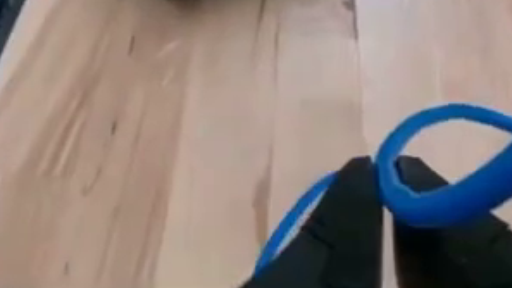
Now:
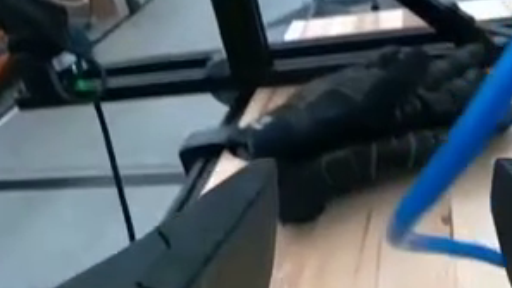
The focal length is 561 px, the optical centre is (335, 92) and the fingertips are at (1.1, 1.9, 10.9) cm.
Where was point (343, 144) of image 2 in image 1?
out of view
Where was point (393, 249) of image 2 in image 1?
[292, 33]
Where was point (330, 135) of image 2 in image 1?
out of view
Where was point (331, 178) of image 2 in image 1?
out of view
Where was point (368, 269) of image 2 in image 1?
[265, 54]
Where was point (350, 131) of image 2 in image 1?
out of view
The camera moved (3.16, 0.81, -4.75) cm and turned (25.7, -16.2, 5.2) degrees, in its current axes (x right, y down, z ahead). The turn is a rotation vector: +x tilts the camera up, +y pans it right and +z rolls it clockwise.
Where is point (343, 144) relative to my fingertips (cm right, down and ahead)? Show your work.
Match in image 1: out of view, so can't triangulate
Depth by eye ≈ 37.4 cm
Right of the camera = (x - centre x) * depth / focal length = (343 - 335) * 37.4 / 561 = 0.5 cm
Down from the camera = (y - centre y) * depth / focal length = (144 - 92) * 37.4 / 561 = 3.5 cm
From the fingertips = (right, down, depth) - fingertips = (0.5, 3.5, 37.4) - (1.1, 1.9, 10.9) = (-0.6, 1.6, 26.5) cm
Would closing now pinch that exact spot? no
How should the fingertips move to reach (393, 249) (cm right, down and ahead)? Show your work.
Match in image 1: (292, 33)
Lens distortion: small
Without the rotation = (292, 33) rotated by (-25.7, 16.2, -5.2) degrees = (464, 292)
Shift in x = 464 - 393 = 71 px
Pixels from centre = 464 - 335 = 129 px
Depth = (focal length * move right - pixels from centre * move ahead) / shift = (561 * 3.16 - 129 * (-4.75)) / 71 = (1772.76 - (-612.75)) / 71 = 2385.51 / 71 = 33.6 cm
Right of the camera = (x - centre x) * depth / focal length = (393 - 335) * 33.6 / 561 = 3.5 cm
Down from the camera = (y - centre y) * depth / focal length = (249 - 92) * 33.6 / 561 = 9.4 cm
From the fingertips = (right, down, depth) - fingertips = (3.5, 9.4, 33.6) - (1.1, 1.9, 10.9) = (2.4, 7.5, 22.7) cm
Would closing now pinch that exact spot? no
